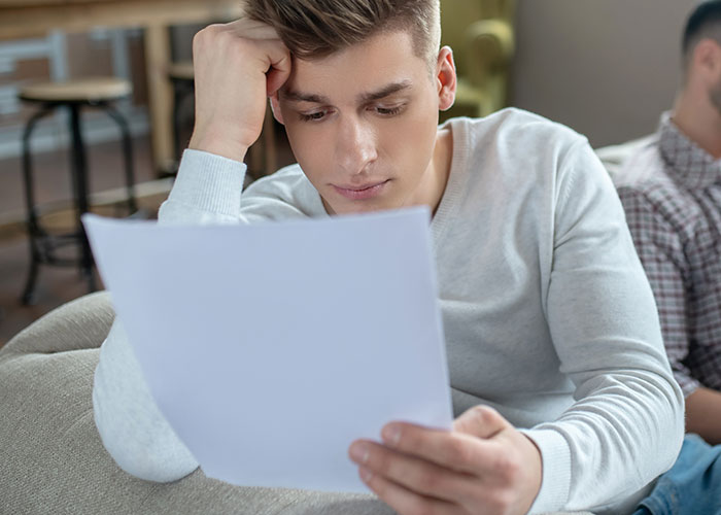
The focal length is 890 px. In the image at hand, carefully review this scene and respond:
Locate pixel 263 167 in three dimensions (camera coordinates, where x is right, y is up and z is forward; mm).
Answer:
(-506, 469, 4617)

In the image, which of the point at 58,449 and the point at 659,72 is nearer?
the point at 58,449

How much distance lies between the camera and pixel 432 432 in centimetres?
69

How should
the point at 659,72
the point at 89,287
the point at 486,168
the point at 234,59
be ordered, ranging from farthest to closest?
1. the point at 659,72
2. the point at 89,287
3. the point at 486,168
4. the point at 234,59

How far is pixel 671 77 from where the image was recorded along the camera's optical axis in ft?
14.7

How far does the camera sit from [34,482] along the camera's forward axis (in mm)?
1054

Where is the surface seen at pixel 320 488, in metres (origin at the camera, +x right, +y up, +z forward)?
(-0.04, -0.20, 0.79)

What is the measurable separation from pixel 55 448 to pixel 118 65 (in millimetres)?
5511

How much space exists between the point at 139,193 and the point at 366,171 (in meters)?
3.42

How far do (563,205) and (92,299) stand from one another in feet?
2.38

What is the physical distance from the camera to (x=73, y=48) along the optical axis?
5.97 meters

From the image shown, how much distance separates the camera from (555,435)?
0.85m

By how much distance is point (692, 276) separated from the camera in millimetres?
1665

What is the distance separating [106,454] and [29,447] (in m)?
0.13

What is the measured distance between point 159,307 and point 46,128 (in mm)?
5592

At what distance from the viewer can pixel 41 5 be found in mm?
3332

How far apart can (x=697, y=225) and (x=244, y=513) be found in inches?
44.5

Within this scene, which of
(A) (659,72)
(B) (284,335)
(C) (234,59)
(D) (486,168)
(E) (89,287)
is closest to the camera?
(B) (284,335)

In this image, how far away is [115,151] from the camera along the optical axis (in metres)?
5.95

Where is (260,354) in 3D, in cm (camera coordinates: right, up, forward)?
(-8, -7, 67)

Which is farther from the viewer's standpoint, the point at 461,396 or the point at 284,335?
the point at 461,396

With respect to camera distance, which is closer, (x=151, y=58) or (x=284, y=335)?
(x=284, y=335)

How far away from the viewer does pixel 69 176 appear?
525cm
